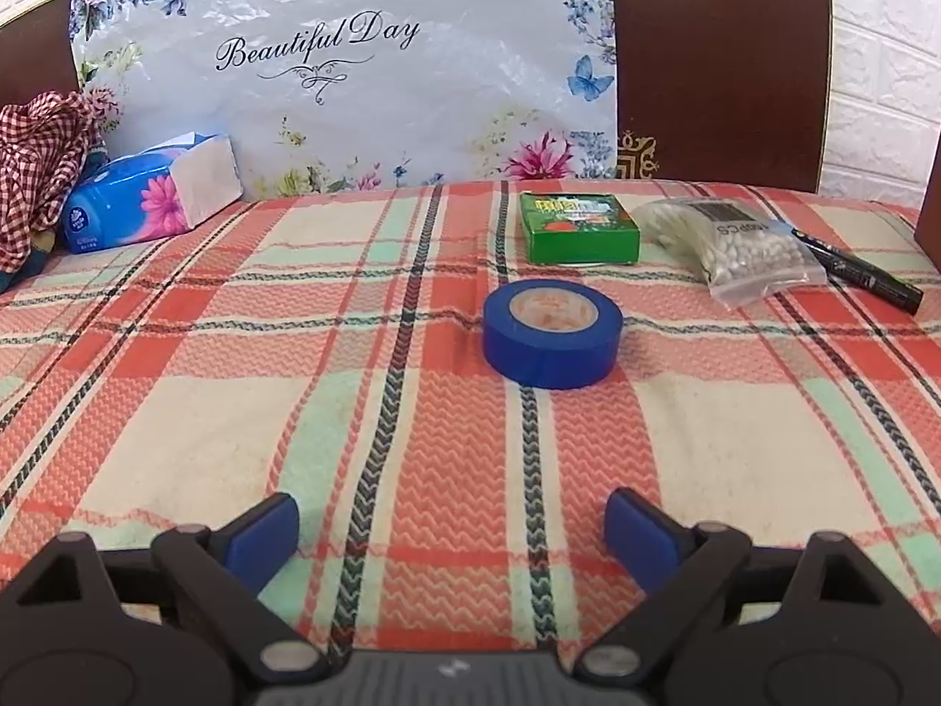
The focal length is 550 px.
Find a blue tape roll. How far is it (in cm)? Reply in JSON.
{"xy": [552, 333], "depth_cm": 19.8}
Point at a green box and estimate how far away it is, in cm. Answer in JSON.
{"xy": [578, 227], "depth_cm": 27.2}
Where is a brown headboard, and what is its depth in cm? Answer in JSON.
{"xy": [720, 54], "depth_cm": 34.6}
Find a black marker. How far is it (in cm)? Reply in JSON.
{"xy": [859, 270], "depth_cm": 24.9}
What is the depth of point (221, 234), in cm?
34.5
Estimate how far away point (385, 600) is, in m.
0.130
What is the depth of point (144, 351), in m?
0.234
